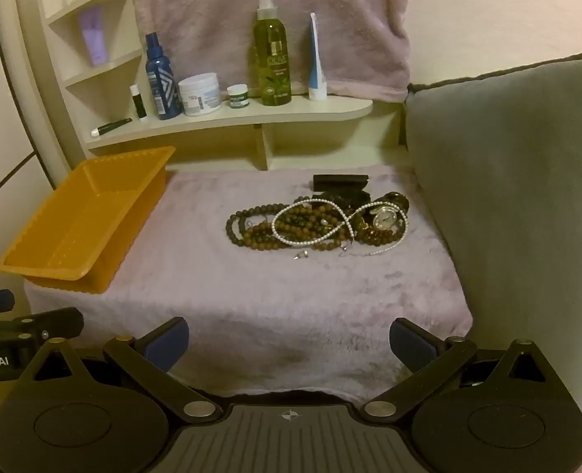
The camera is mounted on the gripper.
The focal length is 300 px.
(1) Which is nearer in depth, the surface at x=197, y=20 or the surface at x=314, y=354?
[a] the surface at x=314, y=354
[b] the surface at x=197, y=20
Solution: a
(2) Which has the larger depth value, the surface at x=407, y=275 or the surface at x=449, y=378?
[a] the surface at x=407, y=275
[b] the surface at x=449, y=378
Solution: a
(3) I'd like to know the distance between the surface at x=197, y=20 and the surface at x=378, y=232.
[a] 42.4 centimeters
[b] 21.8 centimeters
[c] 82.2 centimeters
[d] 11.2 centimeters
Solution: a
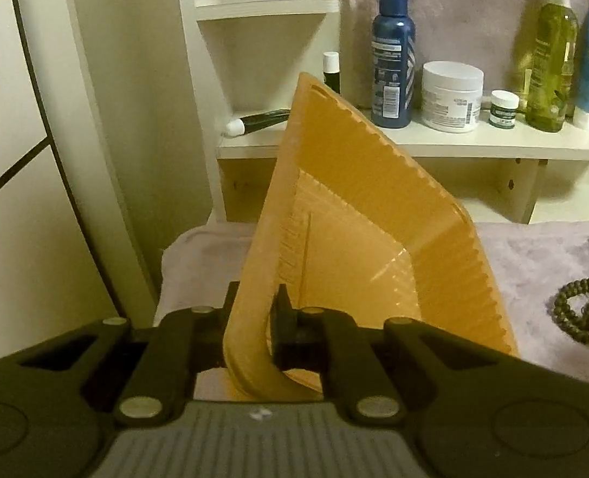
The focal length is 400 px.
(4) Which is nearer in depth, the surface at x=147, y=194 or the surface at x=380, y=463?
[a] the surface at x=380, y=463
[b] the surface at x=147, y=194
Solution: a
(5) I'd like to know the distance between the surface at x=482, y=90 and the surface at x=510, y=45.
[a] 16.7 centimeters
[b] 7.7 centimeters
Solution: b
